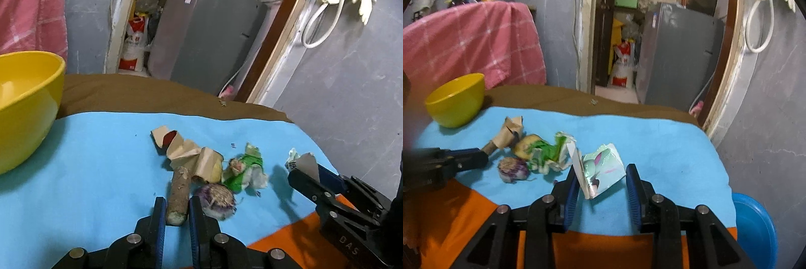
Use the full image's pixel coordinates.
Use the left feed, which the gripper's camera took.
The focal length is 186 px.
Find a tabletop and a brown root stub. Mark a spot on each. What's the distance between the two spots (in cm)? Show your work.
Tabletop: pixel (68, 178), depth ≈ 11.6 cm
Brown root stub: pixel (179, 196), depth ≈ 11.9 cm
Offset in the image plane ≈ 7.9 cm
Depth offset = 11.9 - 11.6 = 0.3 cm
Straight-line distance = √(offset in the image plane² + depth offset²) = √(7.9² + 0.3²) = 7.9 cm
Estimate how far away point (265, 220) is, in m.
0.14
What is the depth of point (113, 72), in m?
0.59
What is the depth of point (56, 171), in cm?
11.6
